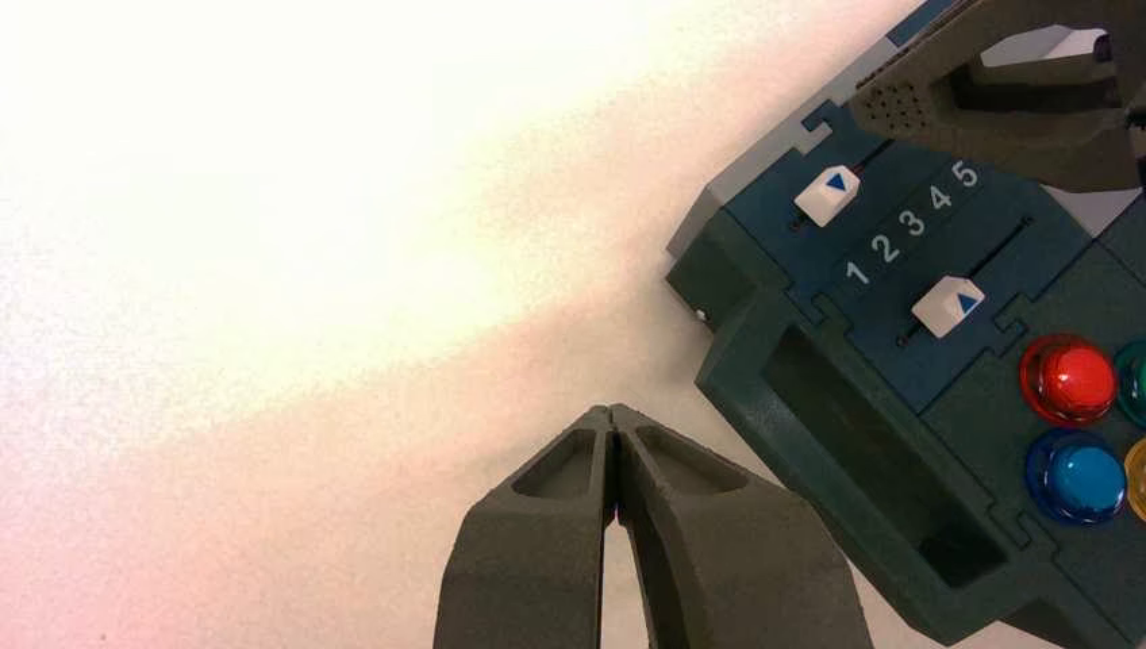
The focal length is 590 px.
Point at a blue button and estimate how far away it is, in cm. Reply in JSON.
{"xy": [1076, 476], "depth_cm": 19.0}
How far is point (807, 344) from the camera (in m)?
0.207
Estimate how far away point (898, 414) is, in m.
0.200
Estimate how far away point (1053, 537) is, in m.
0.195
